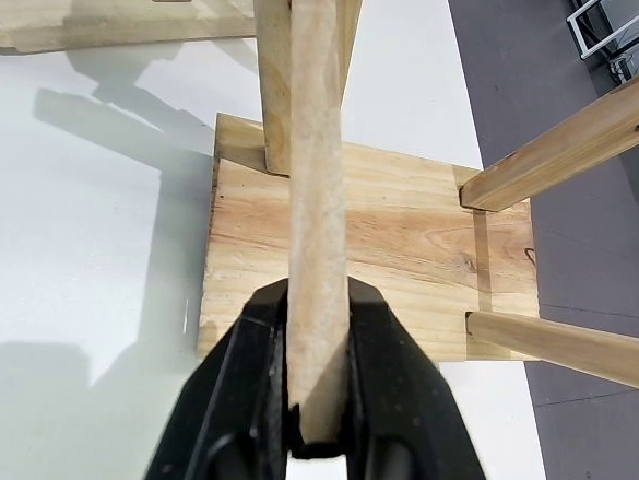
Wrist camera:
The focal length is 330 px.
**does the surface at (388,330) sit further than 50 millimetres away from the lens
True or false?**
True

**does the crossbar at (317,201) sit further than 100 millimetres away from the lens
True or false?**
False

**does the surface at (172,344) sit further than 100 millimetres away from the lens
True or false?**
True

